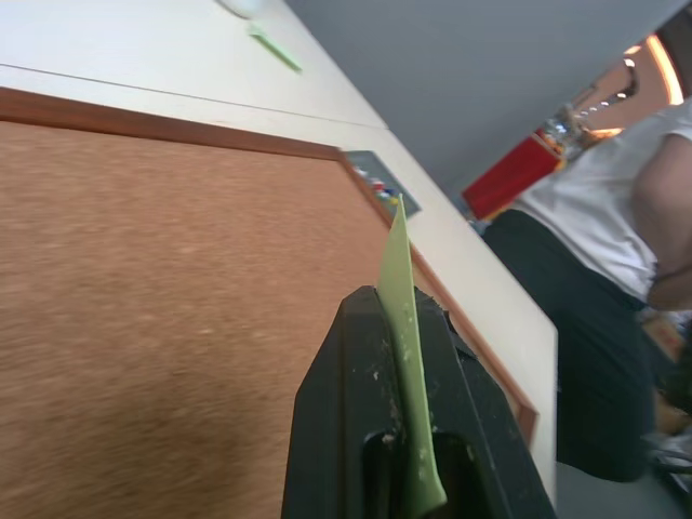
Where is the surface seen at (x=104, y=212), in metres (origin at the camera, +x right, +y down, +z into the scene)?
(-0.098, -0.021, 0.172)

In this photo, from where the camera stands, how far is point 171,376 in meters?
0.147

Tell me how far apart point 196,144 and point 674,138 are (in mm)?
889

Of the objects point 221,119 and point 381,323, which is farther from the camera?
point 221,119

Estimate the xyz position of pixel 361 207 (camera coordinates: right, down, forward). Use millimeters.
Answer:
(14, -48, 364)

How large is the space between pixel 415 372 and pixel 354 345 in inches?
0.42

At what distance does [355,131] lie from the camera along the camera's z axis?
529 millimetres

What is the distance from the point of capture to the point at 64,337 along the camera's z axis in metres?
0.131

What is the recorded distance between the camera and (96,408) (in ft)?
0.412

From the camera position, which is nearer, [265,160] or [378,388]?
[378,388]

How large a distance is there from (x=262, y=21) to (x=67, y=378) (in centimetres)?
53.9

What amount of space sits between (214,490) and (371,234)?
0.781 ft

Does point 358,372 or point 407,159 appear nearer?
point 358,372

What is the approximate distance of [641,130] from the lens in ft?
2.743

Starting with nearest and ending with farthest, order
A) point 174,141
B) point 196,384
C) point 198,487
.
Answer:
point 198,487 → point 196,384 → point 174,141

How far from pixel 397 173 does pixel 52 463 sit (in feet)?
1.633

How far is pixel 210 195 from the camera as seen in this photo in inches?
8.91

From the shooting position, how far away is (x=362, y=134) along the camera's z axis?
0.545m

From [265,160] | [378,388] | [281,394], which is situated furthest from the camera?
[265,160]

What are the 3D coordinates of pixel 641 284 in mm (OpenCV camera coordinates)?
(610, 44, 869)

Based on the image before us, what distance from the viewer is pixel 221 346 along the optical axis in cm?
17.0

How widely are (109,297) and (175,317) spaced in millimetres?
24

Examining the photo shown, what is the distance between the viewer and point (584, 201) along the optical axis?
872 millimetres
